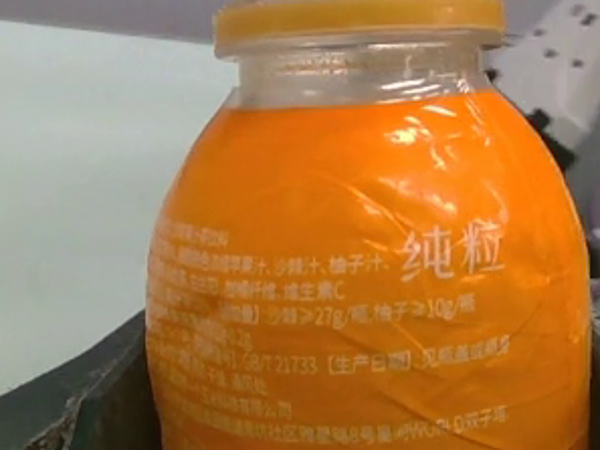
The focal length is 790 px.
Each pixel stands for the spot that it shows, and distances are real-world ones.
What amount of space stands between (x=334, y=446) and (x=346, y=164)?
34 millimetres

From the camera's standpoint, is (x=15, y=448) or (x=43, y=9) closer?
(x=15, y=448)

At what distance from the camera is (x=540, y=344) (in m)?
0.099

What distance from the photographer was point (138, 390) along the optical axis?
4.57 inches

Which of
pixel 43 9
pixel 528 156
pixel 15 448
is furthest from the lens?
pixel 43 9

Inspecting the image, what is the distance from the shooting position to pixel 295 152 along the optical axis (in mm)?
99

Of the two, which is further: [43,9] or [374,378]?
[43,9]

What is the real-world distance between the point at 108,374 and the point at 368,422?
4.0 cm

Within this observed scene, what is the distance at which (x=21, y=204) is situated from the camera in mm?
603

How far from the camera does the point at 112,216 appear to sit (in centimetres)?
60.1

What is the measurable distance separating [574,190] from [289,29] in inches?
23.60

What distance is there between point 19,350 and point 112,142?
0.666 ft

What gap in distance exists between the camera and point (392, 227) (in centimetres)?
9.4

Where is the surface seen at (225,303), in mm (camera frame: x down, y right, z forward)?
(10, -9, 99)

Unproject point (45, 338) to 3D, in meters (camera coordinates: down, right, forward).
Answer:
(0.073, -0.162, 0.526)

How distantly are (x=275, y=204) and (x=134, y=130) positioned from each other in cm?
59.1

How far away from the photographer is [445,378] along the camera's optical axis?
9.3 centimetres

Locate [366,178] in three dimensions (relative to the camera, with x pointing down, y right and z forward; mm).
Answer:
(-6, 8, 95)

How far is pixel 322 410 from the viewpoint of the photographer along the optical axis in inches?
3.68

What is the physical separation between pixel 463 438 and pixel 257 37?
5.7 centimetres

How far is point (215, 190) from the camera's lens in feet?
0.340

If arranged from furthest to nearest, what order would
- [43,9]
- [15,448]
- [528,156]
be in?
1. [43,9]
2. [528,156]
3. [15,448]
